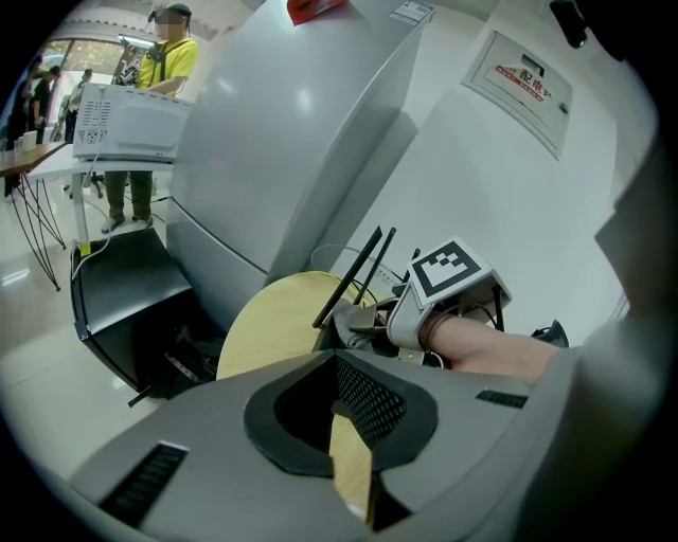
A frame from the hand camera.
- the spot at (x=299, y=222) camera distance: 37 centimeters
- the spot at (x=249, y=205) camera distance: 33 centimeters
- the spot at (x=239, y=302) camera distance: 45 centimeters
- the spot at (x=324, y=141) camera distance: 26 centimeters
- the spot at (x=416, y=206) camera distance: 50 centimeters
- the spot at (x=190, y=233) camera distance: 41 centimeters
